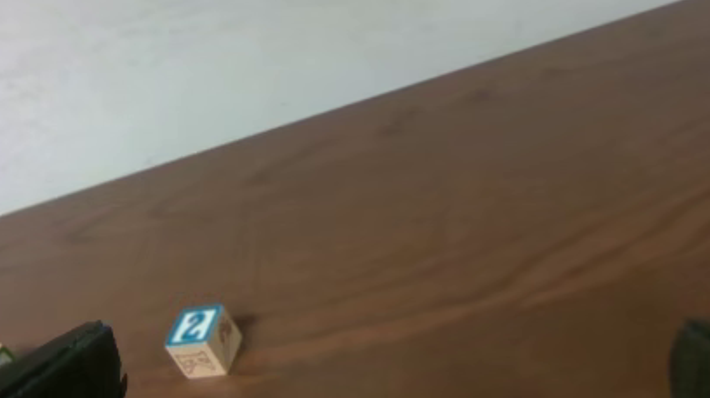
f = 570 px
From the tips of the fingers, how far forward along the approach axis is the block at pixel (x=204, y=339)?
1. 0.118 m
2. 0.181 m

2

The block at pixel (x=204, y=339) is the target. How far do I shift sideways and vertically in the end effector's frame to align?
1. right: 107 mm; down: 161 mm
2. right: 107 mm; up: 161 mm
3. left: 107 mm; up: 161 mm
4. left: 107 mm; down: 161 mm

4

